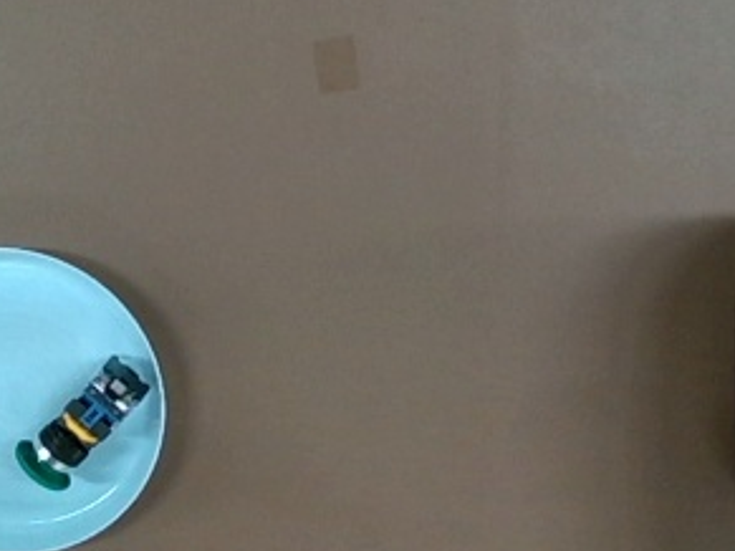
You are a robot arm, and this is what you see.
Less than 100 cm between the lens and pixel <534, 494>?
yes

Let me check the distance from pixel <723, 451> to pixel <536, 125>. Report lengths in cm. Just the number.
22.9

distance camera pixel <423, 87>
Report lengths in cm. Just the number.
56.5

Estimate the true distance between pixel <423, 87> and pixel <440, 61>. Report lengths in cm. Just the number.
1.7

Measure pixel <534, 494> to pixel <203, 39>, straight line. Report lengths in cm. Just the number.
33.3

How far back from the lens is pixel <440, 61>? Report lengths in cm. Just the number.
56.4

